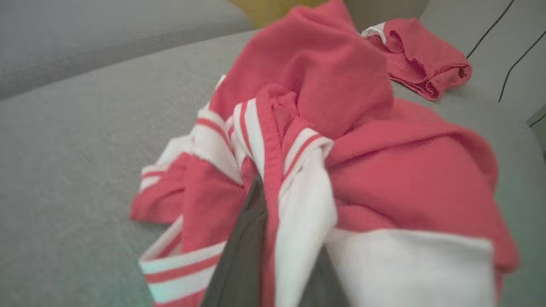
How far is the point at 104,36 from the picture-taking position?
33.7cm

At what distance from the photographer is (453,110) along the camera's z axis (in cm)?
26.1

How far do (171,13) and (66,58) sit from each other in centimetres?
21.9

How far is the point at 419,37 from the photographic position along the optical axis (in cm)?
28.5

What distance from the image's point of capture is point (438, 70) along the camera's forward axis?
0.261 metres

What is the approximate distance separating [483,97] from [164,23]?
579 mm

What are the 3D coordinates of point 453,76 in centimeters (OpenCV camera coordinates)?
(23.9, -11.6, 26.8)

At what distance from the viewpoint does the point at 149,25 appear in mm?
385

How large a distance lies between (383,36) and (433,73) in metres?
0.078

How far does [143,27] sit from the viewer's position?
377 mm

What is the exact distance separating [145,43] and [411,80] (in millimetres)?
442

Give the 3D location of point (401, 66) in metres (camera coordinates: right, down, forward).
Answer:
(0.165, -0.124, 0.263)

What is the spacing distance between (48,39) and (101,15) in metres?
0.101

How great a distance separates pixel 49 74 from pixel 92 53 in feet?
0.230

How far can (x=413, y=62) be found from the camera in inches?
10.35

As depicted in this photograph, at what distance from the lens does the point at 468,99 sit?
0.968ft

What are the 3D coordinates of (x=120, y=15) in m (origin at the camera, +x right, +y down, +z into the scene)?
(-0.281, -0.271, 0.368)

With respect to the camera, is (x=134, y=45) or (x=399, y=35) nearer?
(x=399, y=35)

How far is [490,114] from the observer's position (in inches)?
10.99
